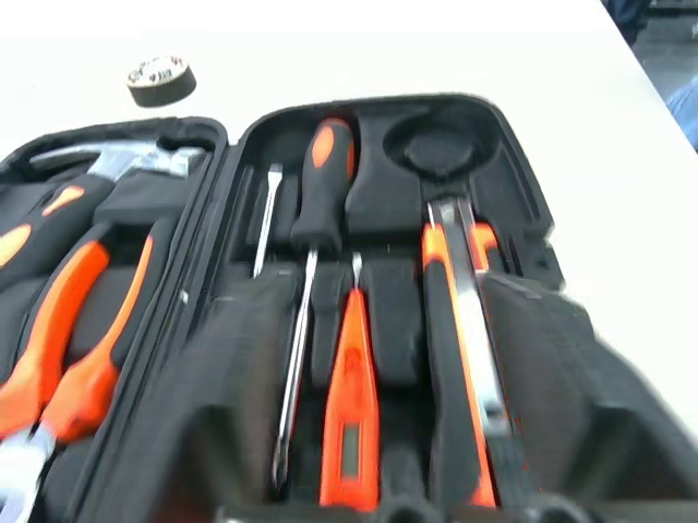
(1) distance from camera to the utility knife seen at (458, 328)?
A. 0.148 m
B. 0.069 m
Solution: A
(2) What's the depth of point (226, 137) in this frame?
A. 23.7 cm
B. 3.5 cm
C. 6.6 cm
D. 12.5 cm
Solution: A
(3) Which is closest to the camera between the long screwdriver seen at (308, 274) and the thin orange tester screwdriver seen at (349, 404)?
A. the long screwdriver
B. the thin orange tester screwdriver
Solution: B
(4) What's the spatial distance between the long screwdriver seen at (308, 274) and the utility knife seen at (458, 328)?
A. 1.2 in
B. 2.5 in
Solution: B
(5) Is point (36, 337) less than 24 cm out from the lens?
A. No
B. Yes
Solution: B
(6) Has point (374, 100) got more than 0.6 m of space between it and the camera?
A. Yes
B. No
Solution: B
